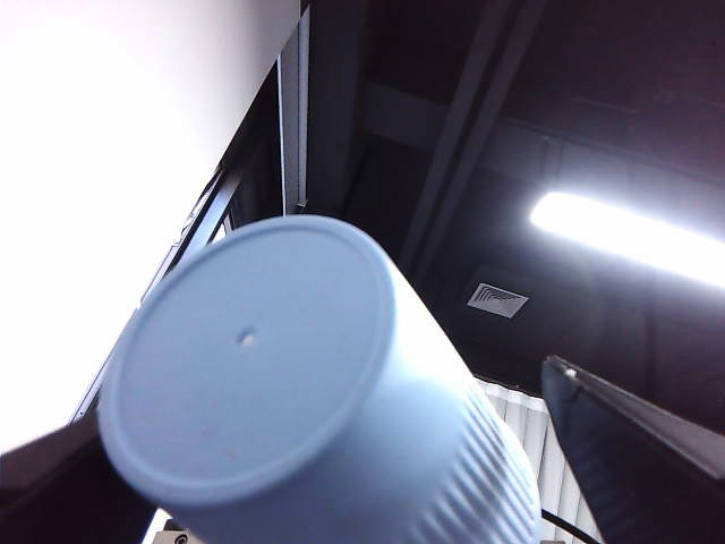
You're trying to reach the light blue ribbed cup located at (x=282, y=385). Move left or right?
Left for the light blue ribbed cup located at (x=282, y=385).
